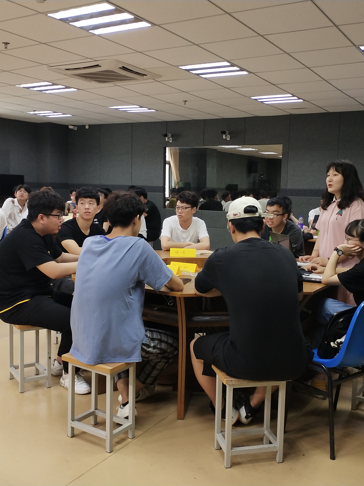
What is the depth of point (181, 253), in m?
4.715
